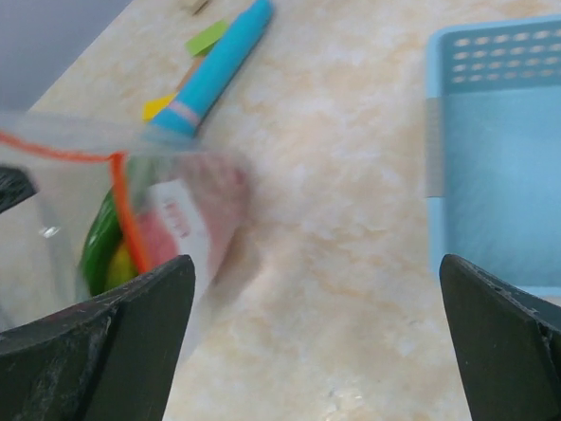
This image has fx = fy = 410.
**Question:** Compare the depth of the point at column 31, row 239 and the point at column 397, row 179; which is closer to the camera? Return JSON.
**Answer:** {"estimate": "point at column 397, row 179"}

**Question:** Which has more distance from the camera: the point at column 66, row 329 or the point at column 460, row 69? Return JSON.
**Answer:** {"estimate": "point at column 460, row 69"}

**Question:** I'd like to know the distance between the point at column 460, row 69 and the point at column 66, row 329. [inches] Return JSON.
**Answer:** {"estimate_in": 14.0}

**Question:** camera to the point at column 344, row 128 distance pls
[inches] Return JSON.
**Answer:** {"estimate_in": 16.1}

